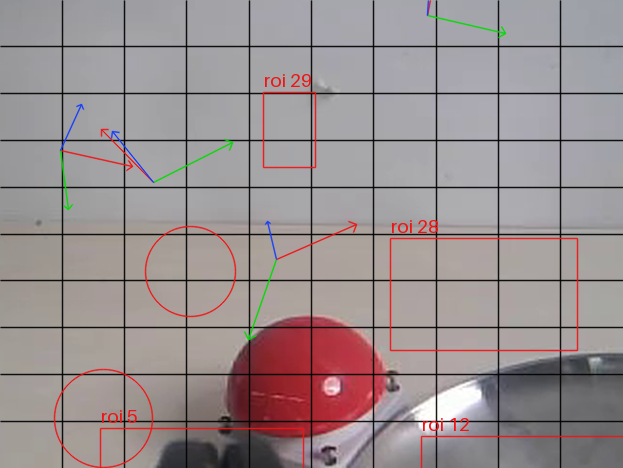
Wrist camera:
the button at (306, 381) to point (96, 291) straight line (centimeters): 35.2
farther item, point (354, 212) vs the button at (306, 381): point (354, 212)
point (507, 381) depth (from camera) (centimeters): 59.6
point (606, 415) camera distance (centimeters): 56.1
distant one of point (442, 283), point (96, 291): point (96, 291)
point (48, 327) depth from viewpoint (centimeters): 77.6
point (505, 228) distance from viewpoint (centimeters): 77.8
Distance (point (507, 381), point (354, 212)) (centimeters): 27.0
